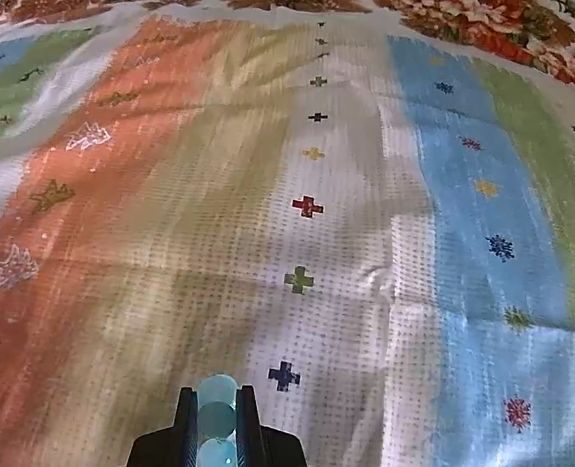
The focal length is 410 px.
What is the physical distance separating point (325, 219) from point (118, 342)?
0.482 feet

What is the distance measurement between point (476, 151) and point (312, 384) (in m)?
0.260

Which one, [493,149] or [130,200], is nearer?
[130,200]

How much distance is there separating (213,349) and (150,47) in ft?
1.252

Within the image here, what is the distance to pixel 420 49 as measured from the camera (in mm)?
474

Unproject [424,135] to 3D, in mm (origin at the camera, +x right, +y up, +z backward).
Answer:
(120, 88, -340)

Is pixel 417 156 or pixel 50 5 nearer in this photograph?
pixel 417 156

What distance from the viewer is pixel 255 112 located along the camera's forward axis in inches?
13.73

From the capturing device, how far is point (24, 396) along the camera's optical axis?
0.177 metres

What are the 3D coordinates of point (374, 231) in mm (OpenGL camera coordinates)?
(55, 2, -257)

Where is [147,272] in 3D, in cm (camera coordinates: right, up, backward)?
(-8.3, -2.2, -23.3)

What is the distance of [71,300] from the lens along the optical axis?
0.717ft

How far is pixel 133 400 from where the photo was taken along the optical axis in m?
0.184

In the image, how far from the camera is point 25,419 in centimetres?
16.9

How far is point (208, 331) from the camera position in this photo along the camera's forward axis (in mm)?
211

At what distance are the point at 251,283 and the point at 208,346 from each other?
44 millimetres

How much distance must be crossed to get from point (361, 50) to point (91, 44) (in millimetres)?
327

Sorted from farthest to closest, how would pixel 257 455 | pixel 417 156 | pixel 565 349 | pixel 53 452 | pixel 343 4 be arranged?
pixel 343 4 > pixel 417 156 > pixel 565 349 > pixel 53 452 > pixel 257 455

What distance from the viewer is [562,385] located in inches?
8.07

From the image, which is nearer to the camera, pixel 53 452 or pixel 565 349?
pixel 53 452

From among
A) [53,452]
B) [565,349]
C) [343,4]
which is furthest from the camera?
[343,4]

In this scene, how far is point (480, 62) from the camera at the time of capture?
1.578 feet

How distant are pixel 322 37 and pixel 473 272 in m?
0.348
